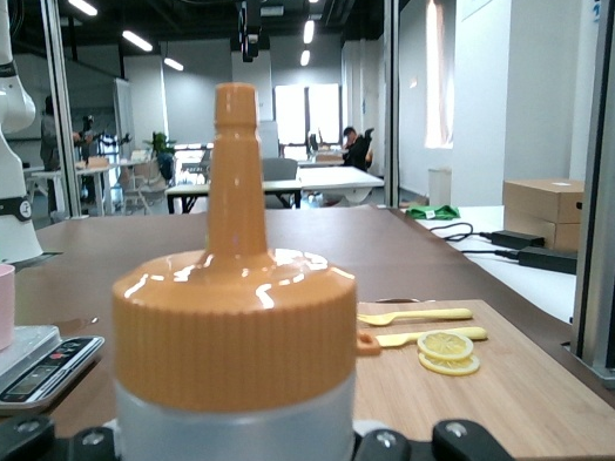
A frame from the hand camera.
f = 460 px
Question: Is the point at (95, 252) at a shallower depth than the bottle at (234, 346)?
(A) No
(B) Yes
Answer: (A)

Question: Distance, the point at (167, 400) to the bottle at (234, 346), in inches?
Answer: 0.6 inches

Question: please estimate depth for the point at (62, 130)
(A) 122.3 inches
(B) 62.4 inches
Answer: (B)

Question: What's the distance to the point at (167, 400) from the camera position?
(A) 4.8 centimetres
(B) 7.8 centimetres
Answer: (B)

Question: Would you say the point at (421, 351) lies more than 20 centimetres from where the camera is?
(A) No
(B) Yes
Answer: (B)

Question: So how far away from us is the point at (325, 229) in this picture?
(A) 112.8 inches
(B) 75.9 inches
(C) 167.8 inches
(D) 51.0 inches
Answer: (D)

